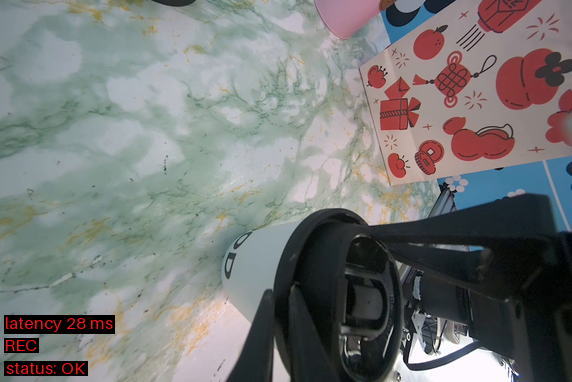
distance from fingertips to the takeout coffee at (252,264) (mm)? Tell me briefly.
Distance from the claw tips to the takeout coffee at (252,264) is estimated at 50 mm.
